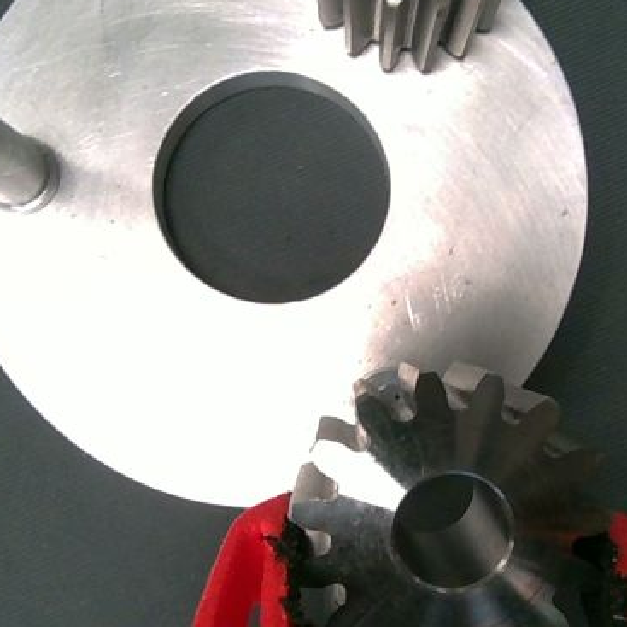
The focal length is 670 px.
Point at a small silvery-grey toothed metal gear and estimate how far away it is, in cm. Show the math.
Location: (441, 508)
Endpoints: (299, 475), (584, 575)
Apparent span = sqrt((584 - 299)^2 + (575 - 475)^2) = 302 px
True span ≈ 3.9 cm
Depth = focal length * true span / apparent span = 670 * 3.9 / 302 = 8.7 cm
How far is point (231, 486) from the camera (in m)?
0.137
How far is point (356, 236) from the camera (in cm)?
14.6
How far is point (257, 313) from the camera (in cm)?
13.9
